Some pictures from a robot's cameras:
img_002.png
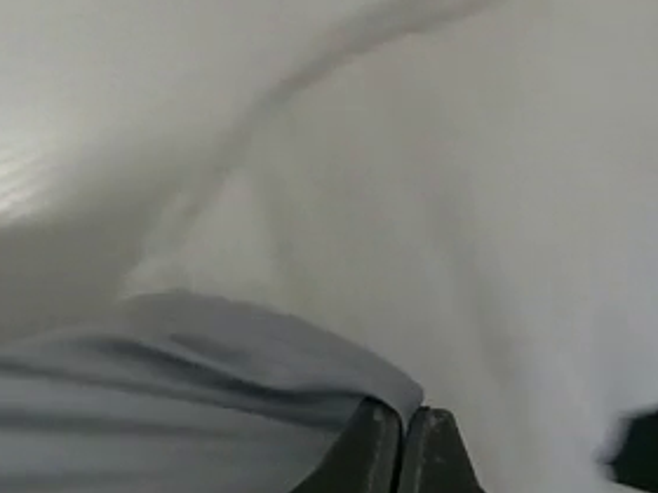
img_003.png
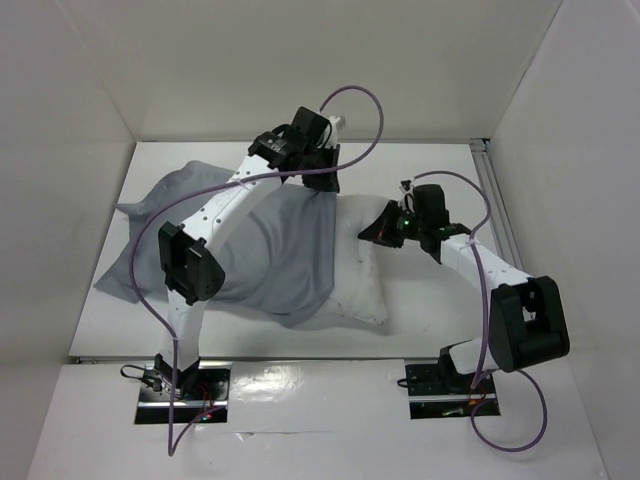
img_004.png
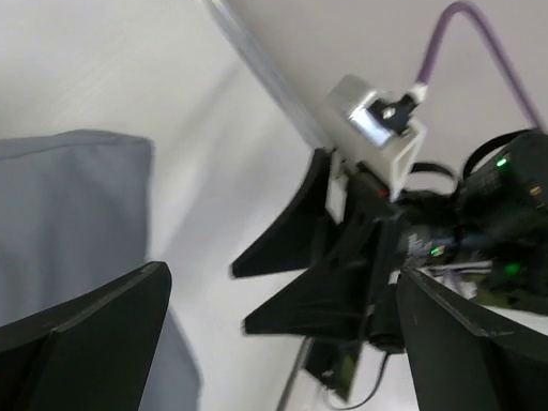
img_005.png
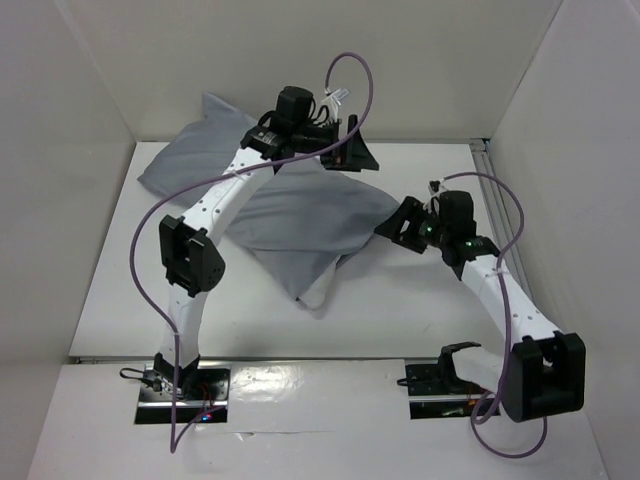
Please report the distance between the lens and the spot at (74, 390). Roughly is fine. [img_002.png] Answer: about 27 centimetres
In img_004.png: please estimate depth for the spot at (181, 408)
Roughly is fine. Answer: about 29 centimetres
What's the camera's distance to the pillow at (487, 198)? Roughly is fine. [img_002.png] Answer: about 37 centimetres
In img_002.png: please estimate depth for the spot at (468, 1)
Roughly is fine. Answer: about 36 centimetres
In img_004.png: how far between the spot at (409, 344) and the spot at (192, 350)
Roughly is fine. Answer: about 37 centimetres
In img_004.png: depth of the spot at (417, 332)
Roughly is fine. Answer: about 12 centimetres
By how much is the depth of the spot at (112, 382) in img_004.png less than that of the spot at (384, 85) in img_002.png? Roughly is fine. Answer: 25 centimetres
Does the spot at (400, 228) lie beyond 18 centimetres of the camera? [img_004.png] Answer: yes
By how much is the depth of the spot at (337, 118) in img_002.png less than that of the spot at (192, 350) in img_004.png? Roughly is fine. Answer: 10 centimetres
